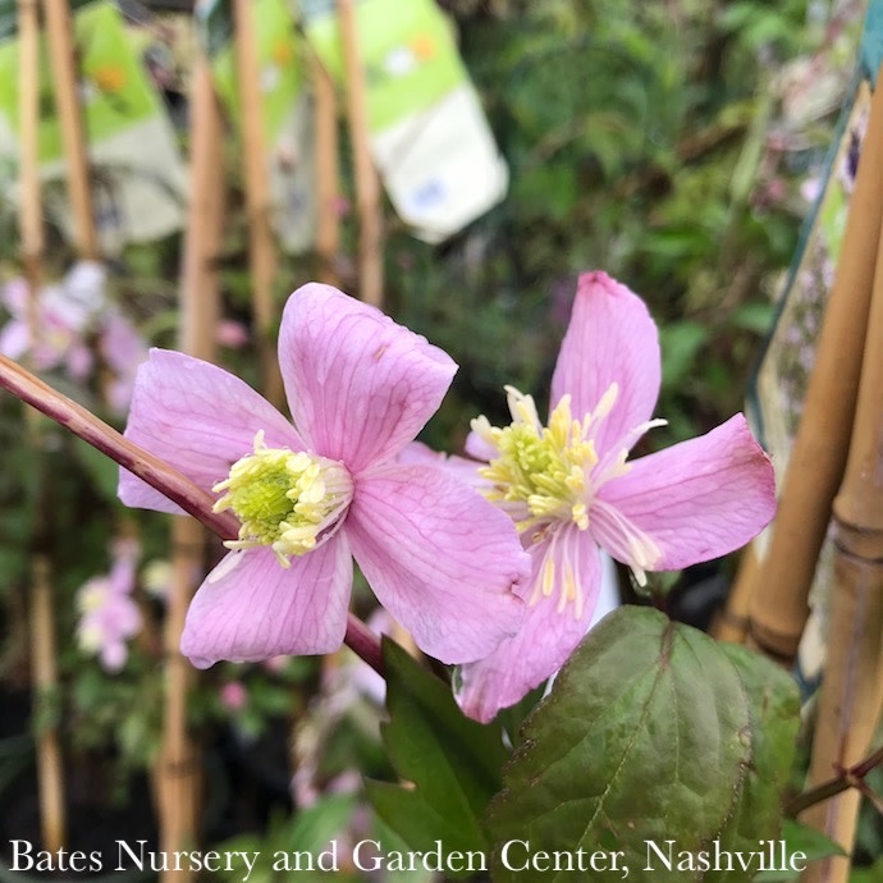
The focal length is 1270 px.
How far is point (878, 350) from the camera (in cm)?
15.0
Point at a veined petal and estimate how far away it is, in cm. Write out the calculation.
Location: (438, 559)
Edges: (371, 470), (499, 641)
Size in pixels = √((499 − 371)² + (641 − 470)²) = 214 px
Physical size ≈ 2.4 cm
Depth = focal length × physical size ÷ size in pixels = 1270 × 2.4 ÷ 214 = 14.2 cm
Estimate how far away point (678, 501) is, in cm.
15.6
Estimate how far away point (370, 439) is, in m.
0.150
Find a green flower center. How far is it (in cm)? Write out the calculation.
Location: (540, 462)
Edges: (508, 387), (580, 529)
Size in pixels = √((580 − 508)² + (529 − 387)²) = 159 px
Physical size ≈ 2.0 cm
Depth = focal length × physical size ÷ size in pixels = 1270 × 2.0 ÷ 159 = 16.0 cm
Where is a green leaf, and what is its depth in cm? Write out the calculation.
Location: (434, 762)
Edges: (390, 641), (460, 874)
Size in pixels = √((460 − 390)² + (874 − 641)²) = 243 px
Physical size ≈ 3.3 cm
Depth = focal length × physical size ÷ size in pixels = 1270 × 3.3 ÷ 243 = 17.2 cm
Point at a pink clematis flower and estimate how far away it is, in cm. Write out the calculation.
Location: (603, 488)
Edges: (488, 718), (653, 323)
Size in pixels = √((653 − 488)² + (718 − 323)²) = 428 px
Physical size ≈ 5.4 cm
Depth = focal length × physical size ÷ size in pixels = 1270 × 5.4 ÷ 428 = 16.0 cm
